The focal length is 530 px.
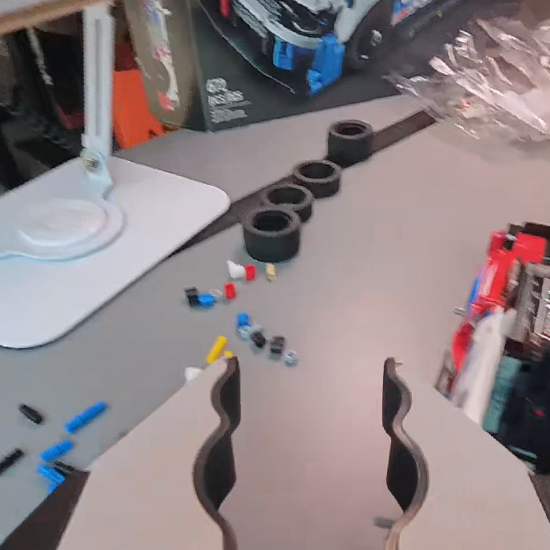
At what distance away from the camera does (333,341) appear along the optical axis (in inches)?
13.08

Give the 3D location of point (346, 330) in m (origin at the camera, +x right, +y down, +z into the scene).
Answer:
(0.047, 0.041, 0.340)

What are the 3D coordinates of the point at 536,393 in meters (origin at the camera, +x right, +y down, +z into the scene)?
(0.102, 0.048, 0.194)

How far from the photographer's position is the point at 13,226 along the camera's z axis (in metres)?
0.44

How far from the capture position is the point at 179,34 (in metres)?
0.55

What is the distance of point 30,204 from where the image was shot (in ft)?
1.55

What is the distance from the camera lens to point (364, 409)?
28.5 cm

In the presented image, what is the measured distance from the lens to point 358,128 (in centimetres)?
54.4

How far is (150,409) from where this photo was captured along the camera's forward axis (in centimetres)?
29.2

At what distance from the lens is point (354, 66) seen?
0.62 m

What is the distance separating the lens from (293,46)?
0.59 metres

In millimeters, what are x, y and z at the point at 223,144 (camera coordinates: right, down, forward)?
(-45, -111, 570)
